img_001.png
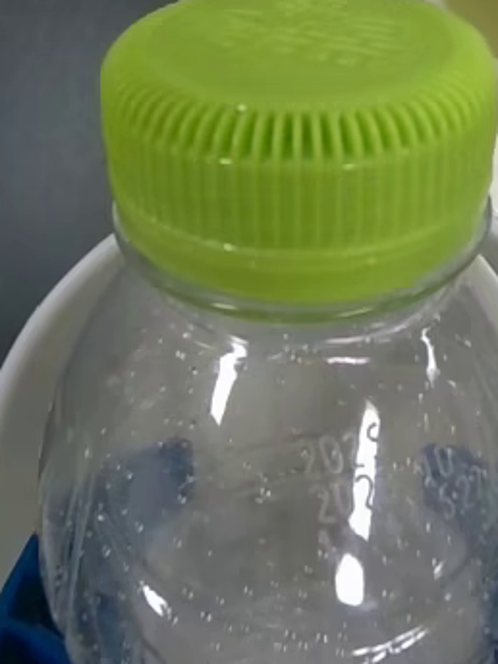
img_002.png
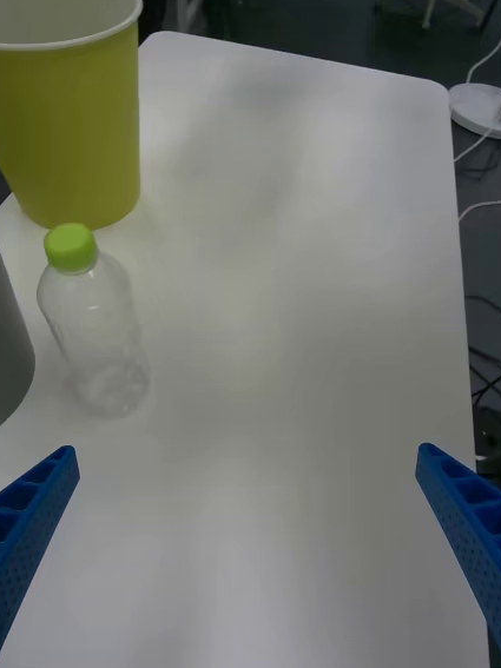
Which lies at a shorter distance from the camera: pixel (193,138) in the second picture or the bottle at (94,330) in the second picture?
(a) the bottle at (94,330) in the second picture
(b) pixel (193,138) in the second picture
a
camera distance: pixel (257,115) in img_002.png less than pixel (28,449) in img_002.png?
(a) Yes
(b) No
b
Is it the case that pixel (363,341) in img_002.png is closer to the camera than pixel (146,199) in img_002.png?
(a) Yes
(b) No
a
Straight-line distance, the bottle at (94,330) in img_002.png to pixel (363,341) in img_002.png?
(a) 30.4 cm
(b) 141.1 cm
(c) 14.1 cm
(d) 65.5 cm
a
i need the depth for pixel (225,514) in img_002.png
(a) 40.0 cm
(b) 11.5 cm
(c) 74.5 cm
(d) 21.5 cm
a
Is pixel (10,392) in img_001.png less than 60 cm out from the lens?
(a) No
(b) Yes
b
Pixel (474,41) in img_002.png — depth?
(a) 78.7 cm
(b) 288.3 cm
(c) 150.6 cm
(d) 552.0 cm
b
